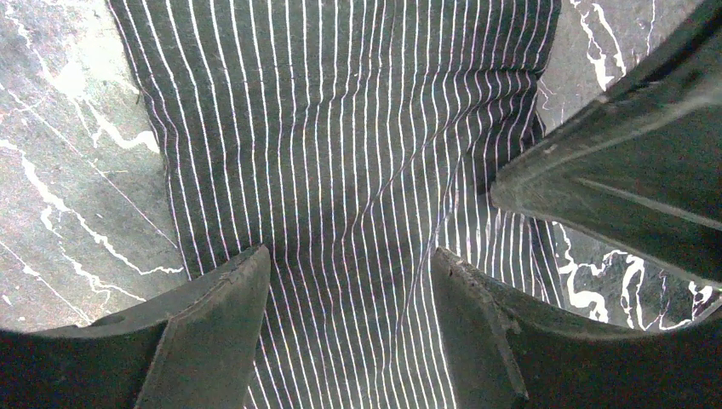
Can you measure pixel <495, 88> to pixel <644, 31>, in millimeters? 103 mm.
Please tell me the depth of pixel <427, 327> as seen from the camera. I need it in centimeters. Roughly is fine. 19 cm.
